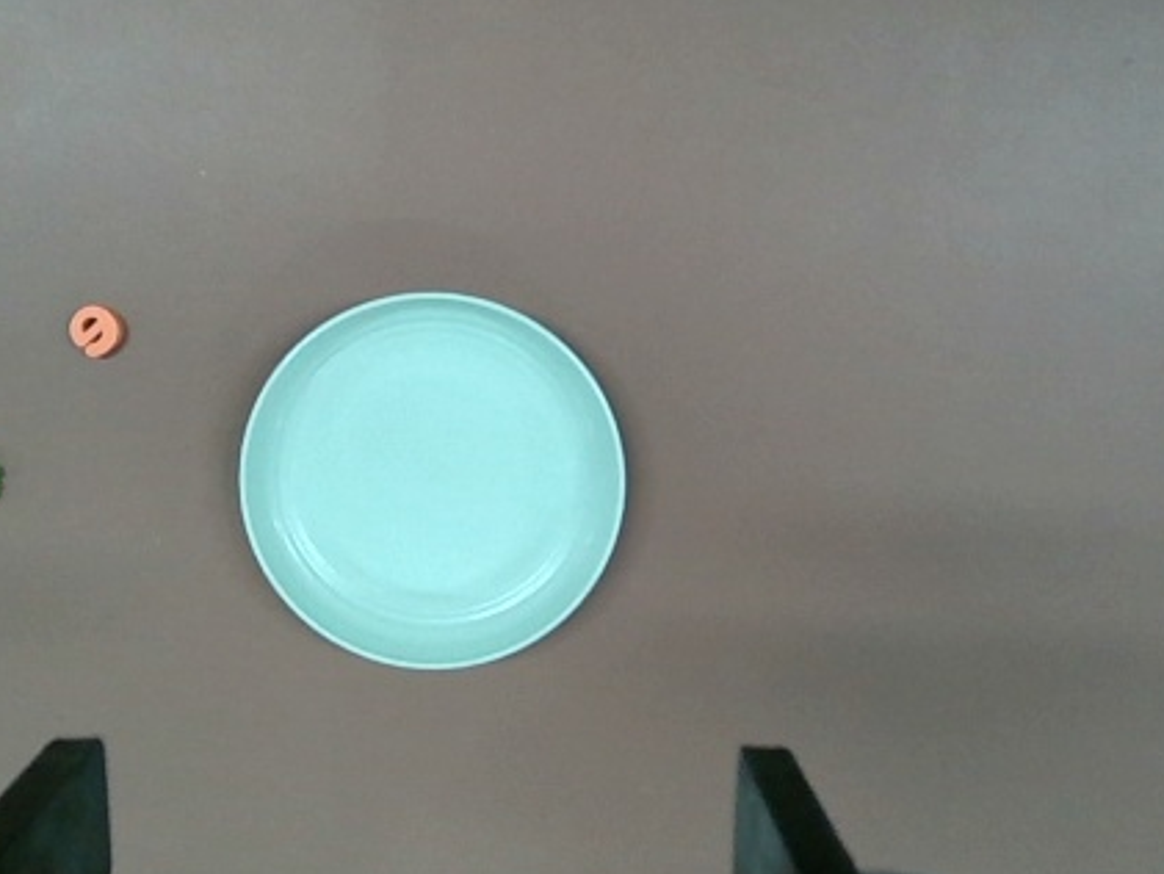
(1) I'd like to know the width of the blue plate. Give it in centimetres. Round it.
Solution: 20 centimeters
